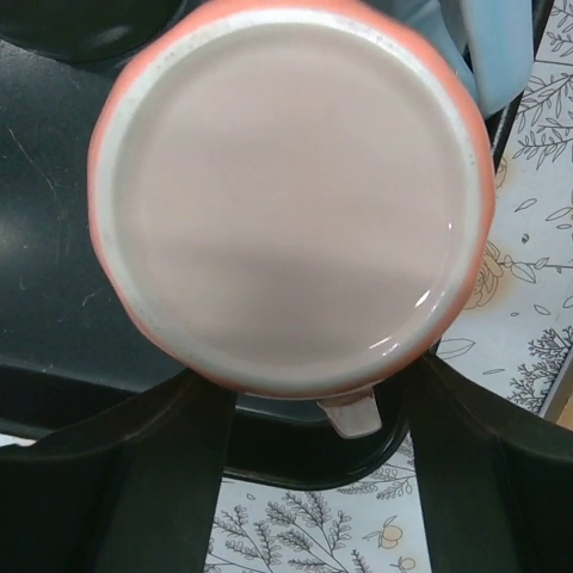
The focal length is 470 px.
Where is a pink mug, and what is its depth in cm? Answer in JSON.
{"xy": [290, 170], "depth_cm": 8.3}
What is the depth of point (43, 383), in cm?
18.6
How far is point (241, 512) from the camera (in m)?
0.213
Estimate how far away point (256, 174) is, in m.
0.084
